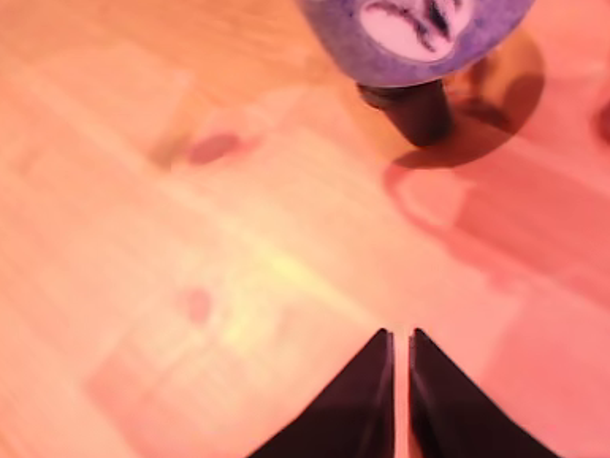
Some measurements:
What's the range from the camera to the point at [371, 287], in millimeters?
Roughly 282 mm from the viewpoint.
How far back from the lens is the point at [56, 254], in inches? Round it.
Close to 15 in.
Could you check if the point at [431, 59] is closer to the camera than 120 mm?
no
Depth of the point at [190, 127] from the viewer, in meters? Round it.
About 0.38 m from the camera.
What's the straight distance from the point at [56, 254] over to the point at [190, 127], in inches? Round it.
Around 4 in, point to point.
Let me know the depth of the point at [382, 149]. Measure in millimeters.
The depth is 315 mm.
